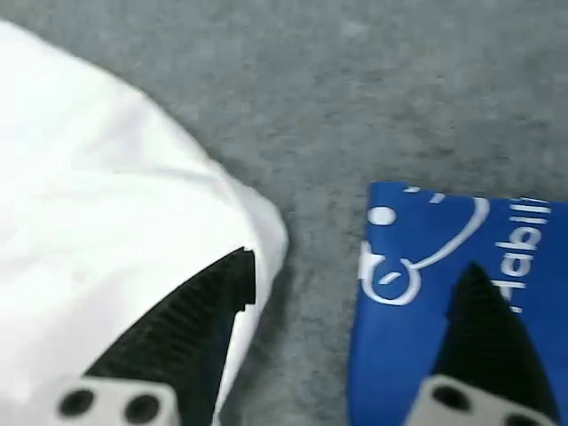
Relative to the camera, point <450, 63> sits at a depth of 0.230 meters.
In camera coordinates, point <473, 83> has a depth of 0.231 meters.
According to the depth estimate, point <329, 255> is 0.231 meters from the camera.
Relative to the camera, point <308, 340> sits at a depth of 0.232 meters.
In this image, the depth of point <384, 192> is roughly 0.216 meters.
